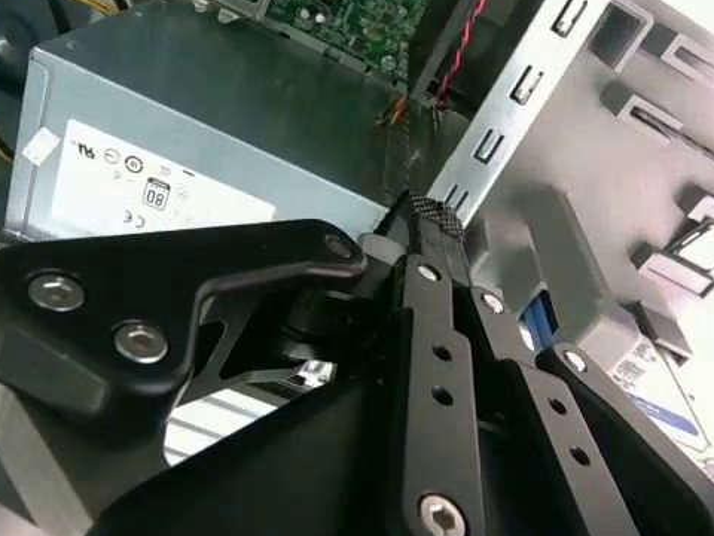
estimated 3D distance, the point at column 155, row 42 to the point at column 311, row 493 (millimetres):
222
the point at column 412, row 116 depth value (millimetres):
283
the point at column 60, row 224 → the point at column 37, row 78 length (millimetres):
57
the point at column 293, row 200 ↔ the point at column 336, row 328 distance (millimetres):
113
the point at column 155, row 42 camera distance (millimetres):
242
